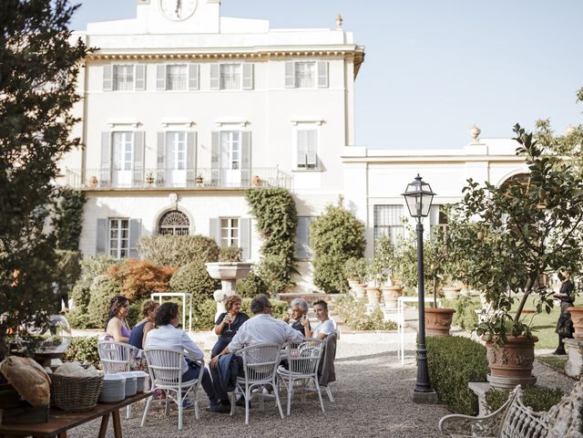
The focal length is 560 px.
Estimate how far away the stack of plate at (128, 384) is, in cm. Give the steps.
Edge pixels: (126, 371), (133, 395)
Real span: about 16.5 cm
Apparent span = sqrt((133 - 126)^2 + (395 - 371)^2) = 25 px
Depth = focal length * real span / apparent span = 560 * 16.5 / 25 = 369.6 cm
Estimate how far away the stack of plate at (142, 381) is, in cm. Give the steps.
Edge pixels: (141, 371), (141, 392)
Real span: about 15.3 cm
Apparent span = 392 - 371 = 21 px
Depth = focal length * real span / apparent span = 560 * 15.3 / 21 = 408.0 cm
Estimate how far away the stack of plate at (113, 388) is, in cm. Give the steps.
Edge pixels: (112, 374), (112, 402)
Real span: about 18.3 cm
Apparent span = 402 - 374 = 28 px
Depth = focal length * real span / apparent span = 560 * 18.3 / 28 = 366.0 cm
